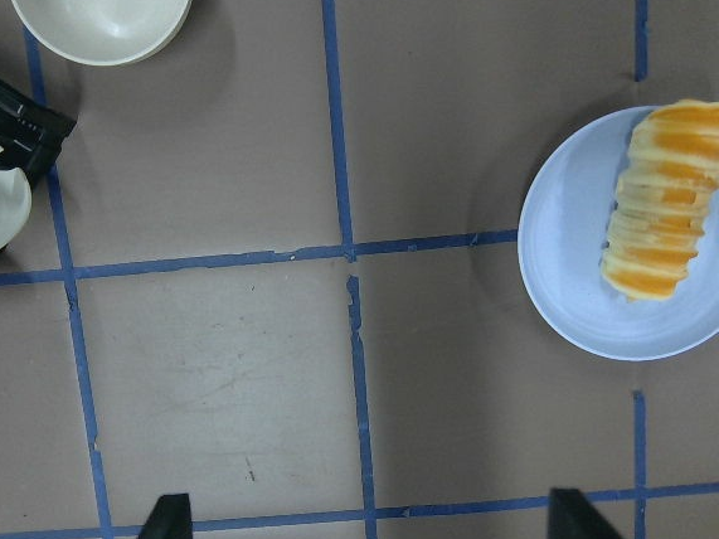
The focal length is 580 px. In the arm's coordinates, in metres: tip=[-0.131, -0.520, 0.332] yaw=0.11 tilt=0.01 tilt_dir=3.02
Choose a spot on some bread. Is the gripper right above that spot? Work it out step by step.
Bread: at (670, 180)
Going straight down, the gripper lands at: (342, 318)
Offset right in the picture ≈ 0.239 m
Offset up in the picture ≈ 0.105 m
Picture right, in the arm's axes = (cos(yaw), sin(yaw)) = (cos(0.11), sin(0.11)) = (0.994, 0.110)
Picture up, in the arm's axes = (-sin(yaw), cos(yaw)) = (-0.110, 0.994)
Move = offset right × picture right + offset up × picture up = 0.239 × (0.994, 0.110) + 0.105 × (-0.110, 0.994) = (0.226, 0.131) m
Target = tip + move = (-0.131, -0.520) + (0.226, 0.131) = (0.095, -0.389) m
Distance to move = √(0.226² + 0.131²) = 0.261 m
Lined up (within 0.02 m)? 0.261 ≥ 0.02, so no
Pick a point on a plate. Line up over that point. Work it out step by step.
Plate: at (569, 204)
Going straight down, the gripper lands at: (342, 318)
Offset right in the picture ≈ 0.187 m
Offset up in the picture ≈ 0.092 m
Picture right, in the arm's axes = (cos(yaw), sin(yaw)) = (cos(0.11), sin(0.11)) = (0.994, 0.110)
Picture up, in the arm's axes = (-sin(yaw), cos(yaw)) = (-0.110, 0.994)
Move = offset right × picture right + offset up × picture up = 0.187 × (0.994, 0.110) + 0.092 × (-0.110, 0.994) = (0.176, 0.112) m
Target = tip + move = (-0.131, -0.520) + (0.176, 0.112) = (0.045, -0.408) m
Distance to move = √(0.176² + 0.112²) = 0.209 m
Lined up before the move (within 0.02 m)? 0.209 ≥ 0.02, so no
